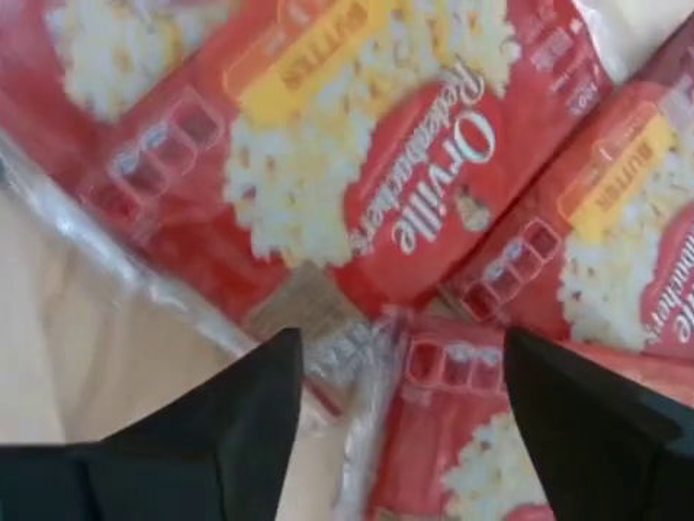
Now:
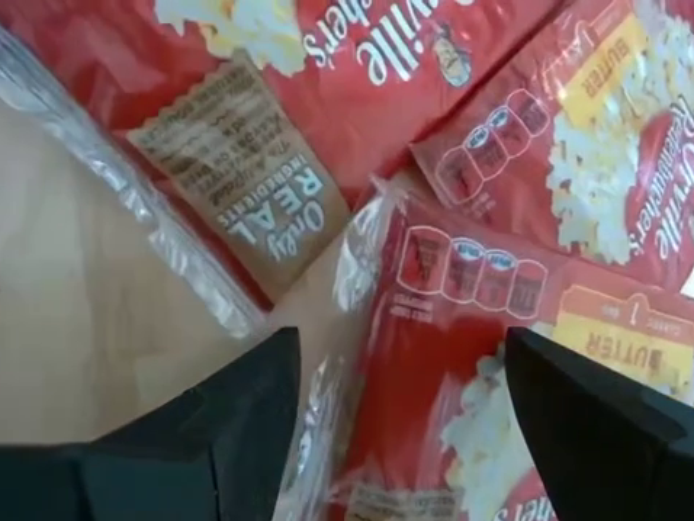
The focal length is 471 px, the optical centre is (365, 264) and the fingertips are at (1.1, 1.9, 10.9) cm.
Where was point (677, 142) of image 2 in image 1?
out of view
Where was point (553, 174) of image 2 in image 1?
[564, 289]
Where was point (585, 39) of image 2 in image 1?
[603, 156]
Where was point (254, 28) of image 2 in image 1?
[315, 241]
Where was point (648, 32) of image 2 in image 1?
[676, 128]
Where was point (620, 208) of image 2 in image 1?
[634, 305]
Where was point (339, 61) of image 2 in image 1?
[377, 244]
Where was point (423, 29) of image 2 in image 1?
[446, 195]
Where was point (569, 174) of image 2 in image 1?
[580, 286]
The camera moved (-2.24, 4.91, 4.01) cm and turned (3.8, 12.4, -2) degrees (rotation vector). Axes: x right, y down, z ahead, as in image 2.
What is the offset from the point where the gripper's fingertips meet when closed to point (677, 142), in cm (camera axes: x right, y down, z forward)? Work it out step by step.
Same point in image 1: out of view, so can't triangulate
Estimated depth: about 17.6 cm
Right of the camera = (x - centre x) * depth / focal length = (677 - 365) * 17.6 / 471 = 11.7 cm
Down from the camera = (y - centre y) * depth / focal length = (142 - 264) * 17.6 / 471 = -4.6 cm
Offset = (right, down, depth) - fingertips = (11.7, -4.6, 17.6) - (1.1, 1.9, 10.9) = (10.6, -6.5, 6.7) cm
Is that point where the fingertips would close? no
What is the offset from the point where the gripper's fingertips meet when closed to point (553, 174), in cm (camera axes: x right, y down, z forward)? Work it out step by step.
Same point in image 1: (564, 289)
Lens distortion: small
With the camera's turn undone = (564, 289) rotated by (-3.8, -12.4, 2) degrees = (452, 323)
Parallax in y = 323 - 174 = 149 px
Pixels from centre = 323 - 264 = 59 px
Depth = (focal length * move down - pixels from centre * move ahead) / parallax = (471 * 4.91 - 59 * 4.01) / 149 = (2312.61 - 236.59) / 149 = 2076.02 / 149 = 13.9 cm
Right of the camera = (x - centre x) * depth / focal length = (553 - 365) * 13.9 / 471 = 5.5 cm
Down from the camera = (y - centre y) * depth / focal length = (174 - 264) * 13.9 / 471 = -2.7 cm
Offset = (right, down, depth) - fingertips = (5.5, -2.7, 13.9) - (1.1, 1.9, 10.9) = (4.4, -4.6, 3.0) cm
Is that point where the fingertips would close? no
